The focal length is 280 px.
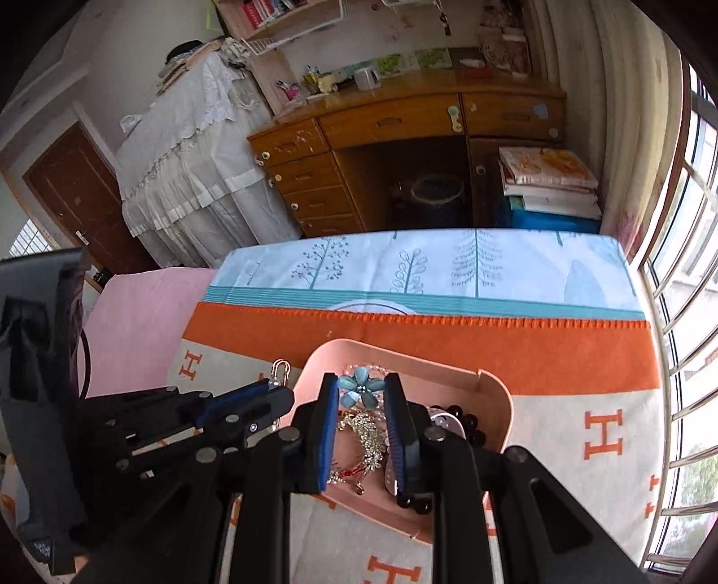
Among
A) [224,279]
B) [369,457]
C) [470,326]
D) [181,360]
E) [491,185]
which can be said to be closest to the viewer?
[369,457]

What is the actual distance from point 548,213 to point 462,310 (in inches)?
19.70

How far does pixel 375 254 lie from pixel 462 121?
660 millimetres

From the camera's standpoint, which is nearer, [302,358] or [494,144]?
[302,358]

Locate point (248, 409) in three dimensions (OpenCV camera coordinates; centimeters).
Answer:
(-5.9, 5.3, 12.9)

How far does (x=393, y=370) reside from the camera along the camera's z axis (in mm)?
253

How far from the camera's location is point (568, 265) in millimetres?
250

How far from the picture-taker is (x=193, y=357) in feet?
1.194

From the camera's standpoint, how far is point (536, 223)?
0.545 metres

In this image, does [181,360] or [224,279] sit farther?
[224,279]

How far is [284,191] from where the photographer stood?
3.701ft

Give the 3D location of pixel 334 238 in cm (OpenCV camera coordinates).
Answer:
(-3.8, -10.6, 40.2)

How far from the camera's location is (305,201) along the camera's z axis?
3.812 feet

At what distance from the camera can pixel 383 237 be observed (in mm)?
371

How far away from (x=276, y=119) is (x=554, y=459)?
130.1cm

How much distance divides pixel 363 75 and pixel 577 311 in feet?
3.227

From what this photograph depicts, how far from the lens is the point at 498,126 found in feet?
2.051

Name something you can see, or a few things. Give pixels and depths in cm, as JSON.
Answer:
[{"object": "blue flower ornament", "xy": [359, 387], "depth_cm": 12.0}, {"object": "white-draped shelf", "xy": [189, 148], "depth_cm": 95.5}, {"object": "pink tray", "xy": [494, 391], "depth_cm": 18.4}]
